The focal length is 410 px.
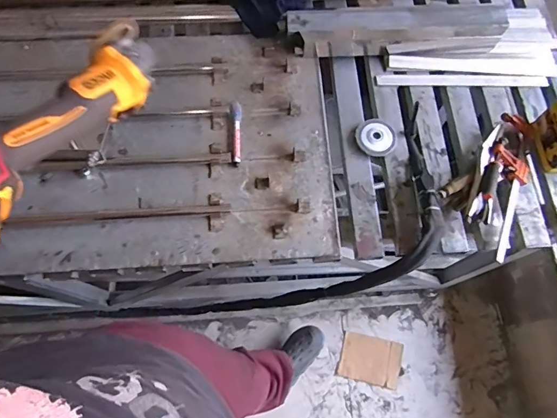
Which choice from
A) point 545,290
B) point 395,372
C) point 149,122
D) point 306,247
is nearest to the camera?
point 306,247

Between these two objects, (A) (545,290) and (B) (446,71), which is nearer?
(B) (446,71)

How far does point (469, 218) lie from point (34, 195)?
0.757 metres

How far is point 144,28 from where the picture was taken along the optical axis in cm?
84.5

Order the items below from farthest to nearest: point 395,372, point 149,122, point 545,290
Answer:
point 395,372 → point 545,290 → point 149,122

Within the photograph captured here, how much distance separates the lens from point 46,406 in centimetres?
31.3

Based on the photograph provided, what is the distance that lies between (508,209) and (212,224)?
52.7 cm

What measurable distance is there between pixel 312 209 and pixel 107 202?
1.176 feet

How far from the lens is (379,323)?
4.944 ft

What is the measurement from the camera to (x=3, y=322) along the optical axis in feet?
4.119

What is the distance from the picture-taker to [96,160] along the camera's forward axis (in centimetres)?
72.3

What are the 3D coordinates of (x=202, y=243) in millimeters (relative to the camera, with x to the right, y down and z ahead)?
(-129, 58, 704)

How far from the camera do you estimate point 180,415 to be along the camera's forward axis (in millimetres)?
399

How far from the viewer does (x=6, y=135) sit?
0.403 metres

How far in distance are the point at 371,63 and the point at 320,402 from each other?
1.135m

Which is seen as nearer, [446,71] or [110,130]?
[110,130]

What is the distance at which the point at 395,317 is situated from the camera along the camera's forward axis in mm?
1516

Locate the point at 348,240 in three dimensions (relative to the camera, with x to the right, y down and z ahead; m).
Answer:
(0.131, 0.059, 0.757)

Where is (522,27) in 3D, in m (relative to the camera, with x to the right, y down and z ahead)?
(0.517, -0.383, 0.853)

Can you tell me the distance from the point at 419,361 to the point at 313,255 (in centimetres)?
99.7

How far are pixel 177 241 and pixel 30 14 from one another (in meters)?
0.582

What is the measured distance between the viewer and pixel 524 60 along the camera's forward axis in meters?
0.833

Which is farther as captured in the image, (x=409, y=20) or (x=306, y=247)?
(x=409, y=20)
